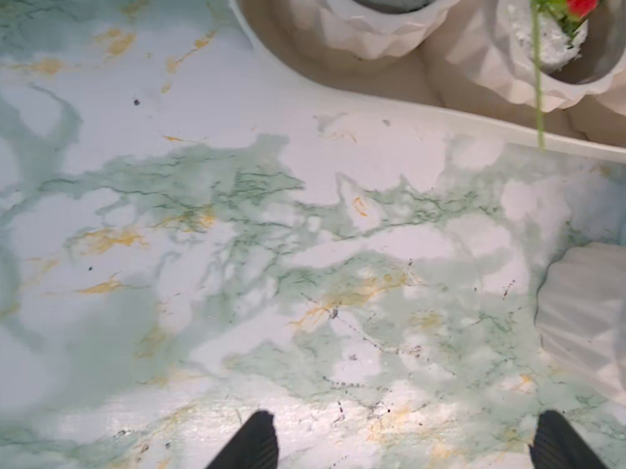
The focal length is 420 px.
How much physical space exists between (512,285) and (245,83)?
21.0cm

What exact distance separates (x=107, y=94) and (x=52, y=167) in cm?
4.2

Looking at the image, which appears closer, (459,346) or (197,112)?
(197,112)

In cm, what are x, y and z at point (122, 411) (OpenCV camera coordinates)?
(-9.4, 8.4, 24.7)

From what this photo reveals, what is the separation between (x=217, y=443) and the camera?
0.255 meters

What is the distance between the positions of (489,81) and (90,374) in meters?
0.243

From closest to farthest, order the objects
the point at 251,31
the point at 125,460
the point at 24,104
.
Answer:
the point at 251,31 < the point at 24,104 < the point at 125,460

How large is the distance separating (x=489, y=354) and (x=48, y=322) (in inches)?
9.94

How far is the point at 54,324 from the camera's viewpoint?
9.38 inches

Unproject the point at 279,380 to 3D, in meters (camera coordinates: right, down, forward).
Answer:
(-0.015, 0.078, 0.256)

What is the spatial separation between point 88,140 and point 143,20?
6.3cm

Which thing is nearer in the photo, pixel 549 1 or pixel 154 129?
pixel 549 1

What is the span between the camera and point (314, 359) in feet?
0.843

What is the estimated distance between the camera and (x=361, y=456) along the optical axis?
0.880 ft

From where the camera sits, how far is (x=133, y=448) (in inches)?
9.85

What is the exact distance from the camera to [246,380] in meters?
0.253

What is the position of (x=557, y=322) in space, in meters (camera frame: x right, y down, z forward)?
(0.162, 0.055, 0.252)

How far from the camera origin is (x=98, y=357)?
0.796 feet

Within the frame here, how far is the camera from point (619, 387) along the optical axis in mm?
215

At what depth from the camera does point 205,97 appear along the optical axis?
232mm

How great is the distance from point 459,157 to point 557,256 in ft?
0.339

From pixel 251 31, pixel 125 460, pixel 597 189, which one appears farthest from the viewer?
pixel 597 189

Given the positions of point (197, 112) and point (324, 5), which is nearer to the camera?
point (324, 5)
